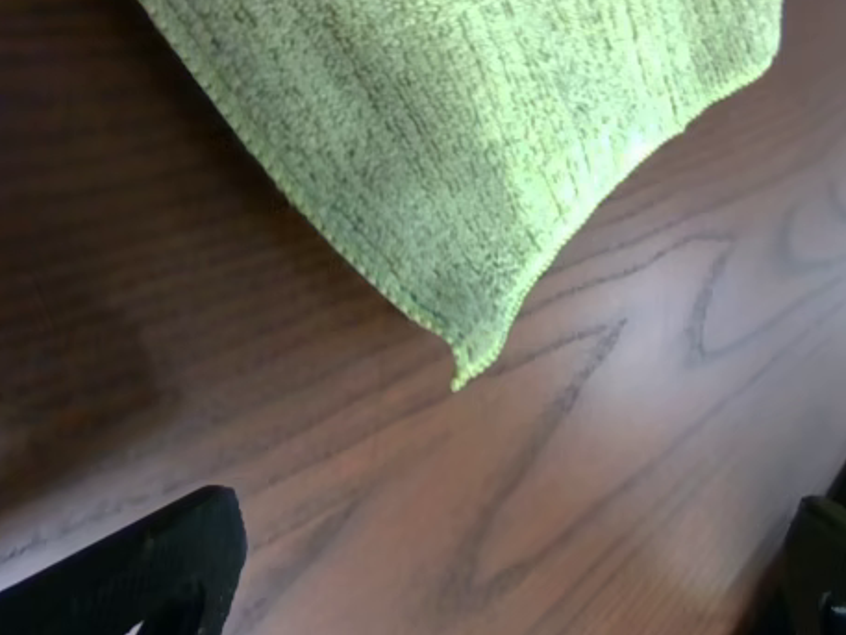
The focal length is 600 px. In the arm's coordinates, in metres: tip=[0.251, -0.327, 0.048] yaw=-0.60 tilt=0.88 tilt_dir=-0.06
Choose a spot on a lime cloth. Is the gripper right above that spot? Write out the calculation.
Lime cloth: at (445, 104)
Spot straight below the gripper: (320, 448)
Gap right in the image ≈ 0.030 m
Gap up in the image ≈ 0.081 m
Image right, in the arm's axes = (cos(yaw), sin(yaw)) = (cos(-0.60), sin(-0.60)) = (0.825, -0.565)
Image up, in the arm's axes = (-sin(yaw), cos(yaw)) = (0.565, 0.825)
Move = gap right × image right + gap up × image up = 0.030 × (0.825, -0.565) + 0.081 × (0.565, 0.825) = (0.071, 0.050) m
Target = tip + move = (0.251, -0.327) + (0.071, 0.050) = (0.322, -0.277) m
Distance to move = √(0.071² + 0.050²) = 0.087 m
Lined up (within 0.02 m)? 0.087 ≥ 0.02, so no
